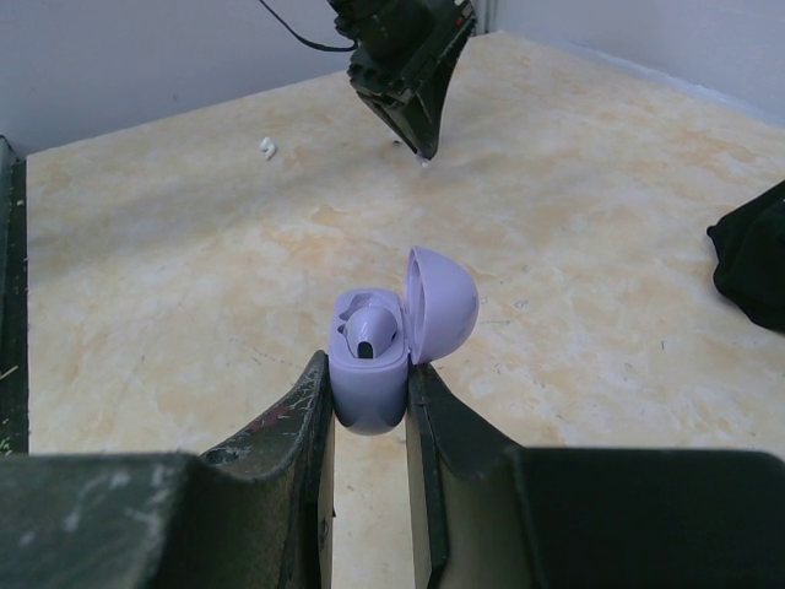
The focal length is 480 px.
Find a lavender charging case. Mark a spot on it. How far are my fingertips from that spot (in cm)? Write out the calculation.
Where the fingertips would meet: pixel (380, 363), depth ≈ 14.9 cm
Lavender charging case: pixel (380, 334), depth ≈ 11.9 cm
Ahead = object depth − fingertip depth = 11.9 − 14.9 = -3.0 cm
Right of the fingertips ≈ 0.1 cm
Down from the fingertips ≈ -1.1 cm
Total distance = √(ahead² + right² + down²) = √((-3.0)² + 0.1² + (-1.1)²) = 3.2 cm
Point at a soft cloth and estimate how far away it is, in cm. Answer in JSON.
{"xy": [748, 236], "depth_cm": 30.5}
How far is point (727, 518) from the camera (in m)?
0.032
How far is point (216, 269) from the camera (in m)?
0.381
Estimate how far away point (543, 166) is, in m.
0.463
